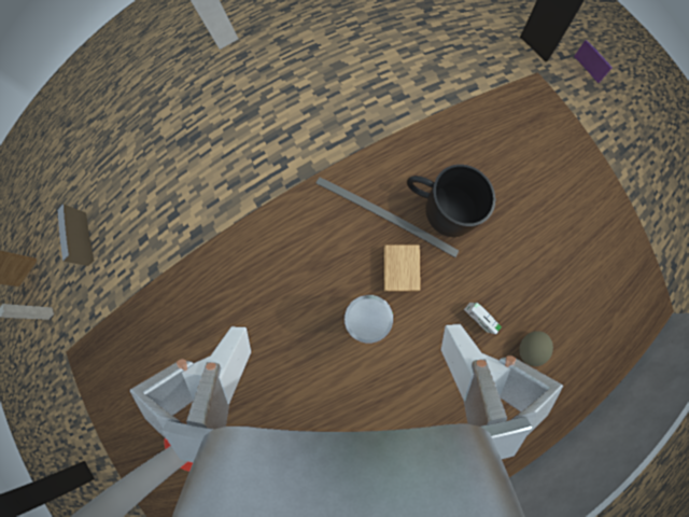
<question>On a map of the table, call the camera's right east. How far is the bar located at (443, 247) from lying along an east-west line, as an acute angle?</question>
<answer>30 degrees.</answer>
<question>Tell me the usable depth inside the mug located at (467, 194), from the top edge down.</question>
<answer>7.4 centimeters.</answer>
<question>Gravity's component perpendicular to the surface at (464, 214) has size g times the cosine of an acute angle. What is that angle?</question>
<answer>0 degrees.</answer>
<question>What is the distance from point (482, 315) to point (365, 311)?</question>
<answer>19.6 centimeters.</answer>
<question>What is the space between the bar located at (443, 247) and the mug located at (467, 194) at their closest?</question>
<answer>1.1 centimeters.</answer>
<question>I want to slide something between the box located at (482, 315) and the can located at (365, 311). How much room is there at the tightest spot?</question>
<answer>12.2 centimeters.</answer>
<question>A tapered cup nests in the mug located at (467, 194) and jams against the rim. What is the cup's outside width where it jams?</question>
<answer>8.7 centimeters.</answer>
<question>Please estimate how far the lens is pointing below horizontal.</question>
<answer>80 degrees.</answer>
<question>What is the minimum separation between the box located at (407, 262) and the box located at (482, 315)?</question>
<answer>8.1 centimeters.</answer>
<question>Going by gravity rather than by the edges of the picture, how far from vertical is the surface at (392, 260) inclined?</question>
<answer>90 degrees.</answer>
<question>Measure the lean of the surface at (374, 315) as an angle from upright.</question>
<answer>90 degrees.</answer>
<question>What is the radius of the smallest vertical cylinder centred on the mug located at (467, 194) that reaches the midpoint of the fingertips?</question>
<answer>22.4 centimeters.</answer>
